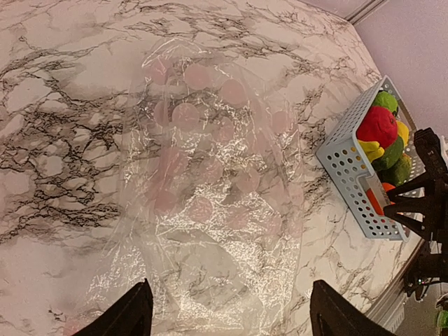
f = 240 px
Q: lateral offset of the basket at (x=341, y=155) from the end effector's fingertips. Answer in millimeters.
right by 157
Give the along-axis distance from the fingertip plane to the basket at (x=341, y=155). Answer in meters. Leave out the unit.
0.226
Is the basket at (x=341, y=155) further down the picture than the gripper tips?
no
